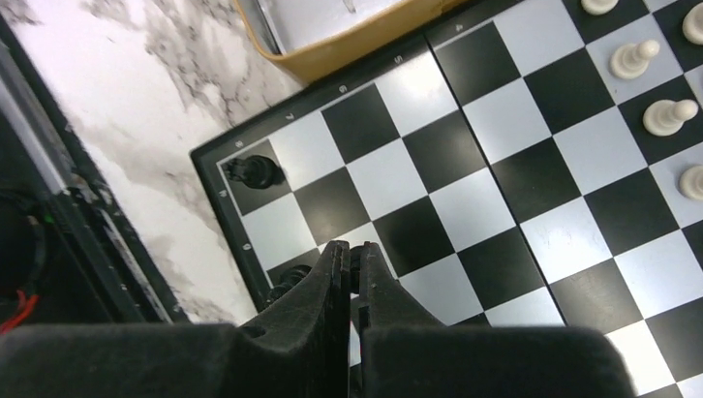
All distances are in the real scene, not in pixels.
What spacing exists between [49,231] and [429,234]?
234 mm

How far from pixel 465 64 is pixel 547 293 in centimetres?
11.7

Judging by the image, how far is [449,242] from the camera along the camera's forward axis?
204 millimetres

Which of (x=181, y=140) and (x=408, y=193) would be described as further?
(x=181, y=140)

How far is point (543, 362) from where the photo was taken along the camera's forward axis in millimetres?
31

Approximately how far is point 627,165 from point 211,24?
0.771ft

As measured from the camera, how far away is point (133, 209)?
0.26 metres

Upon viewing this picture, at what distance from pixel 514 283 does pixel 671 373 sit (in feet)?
0.26

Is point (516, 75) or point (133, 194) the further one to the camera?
point (133, 194)

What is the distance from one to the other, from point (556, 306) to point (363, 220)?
101mm

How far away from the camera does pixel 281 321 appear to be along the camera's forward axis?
7.9 cm

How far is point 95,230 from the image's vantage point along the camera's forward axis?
27.1 centimetres

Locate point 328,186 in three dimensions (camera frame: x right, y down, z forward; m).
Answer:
(-0.011, -0.006, 0.218)

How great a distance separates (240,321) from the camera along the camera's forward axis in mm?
248

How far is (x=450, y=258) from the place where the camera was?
0.20 meters

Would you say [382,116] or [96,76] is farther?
[96,76]

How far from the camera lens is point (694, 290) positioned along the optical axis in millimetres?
180

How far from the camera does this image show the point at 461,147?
203mm

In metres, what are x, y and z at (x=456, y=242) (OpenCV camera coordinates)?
(0.052, 0.021, 0.203)

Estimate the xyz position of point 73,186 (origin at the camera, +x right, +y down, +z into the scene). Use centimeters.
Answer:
(-17.9, -0.8, 27.8)

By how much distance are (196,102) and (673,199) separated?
10.01 inches
